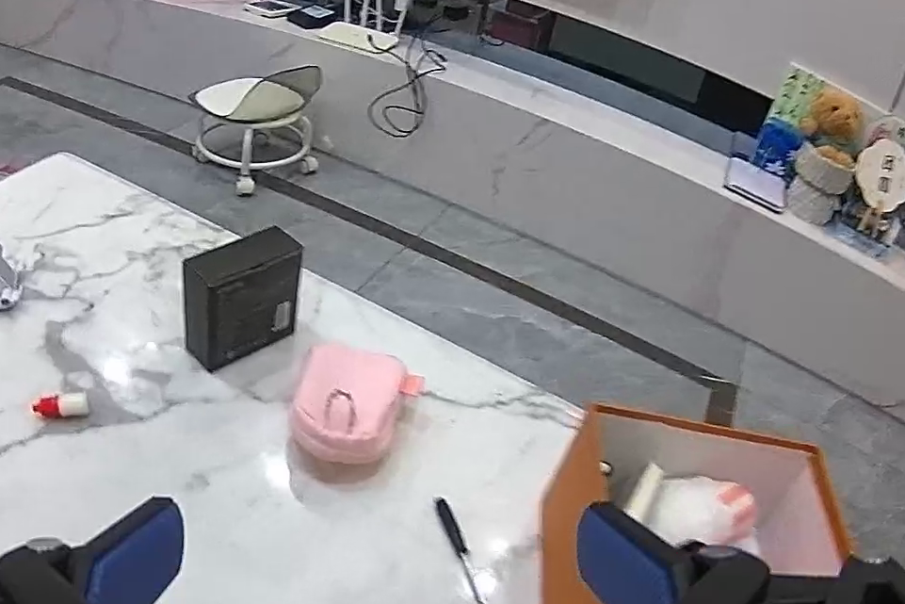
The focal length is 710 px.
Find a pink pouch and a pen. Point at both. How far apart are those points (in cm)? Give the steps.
Pink pouch: pixel (345, 411), depth ≈ 52.7 cm
Pen: pixel (460, 547), depth ≈ 51.2 cm
Gap in the image plane ≈ 13.3 cm
Depth gap = 52.7 − 51.2 = 1.5 cm
Straight-line distance = √(gap in the image plane² + depth gap²) = √(13.3² + 1.5²) = 13.4 cm
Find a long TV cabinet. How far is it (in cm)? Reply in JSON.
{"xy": [491, 114], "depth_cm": 155.1}
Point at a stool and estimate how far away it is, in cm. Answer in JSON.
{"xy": [255, 123], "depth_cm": 155.2}
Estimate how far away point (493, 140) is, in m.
1.584
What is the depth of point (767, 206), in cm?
136.4
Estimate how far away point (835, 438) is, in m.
1.290
